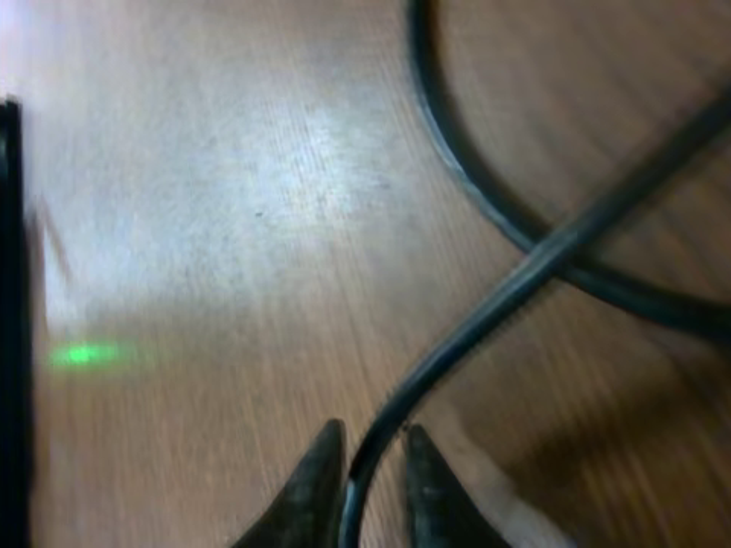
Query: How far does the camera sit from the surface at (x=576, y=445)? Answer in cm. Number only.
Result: 9.0
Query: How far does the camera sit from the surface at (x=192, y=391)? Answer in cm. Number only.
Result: 17.6
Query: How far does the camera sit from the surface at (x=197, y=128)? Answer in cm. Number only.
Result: 19.5
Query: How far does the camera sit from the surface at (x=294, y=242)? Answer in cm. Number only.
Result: 14.9
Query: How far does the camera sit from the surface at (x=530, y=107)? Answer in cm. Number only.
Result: 10.4
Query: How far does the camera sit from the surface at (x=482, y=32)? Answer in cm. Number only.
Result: 11.4
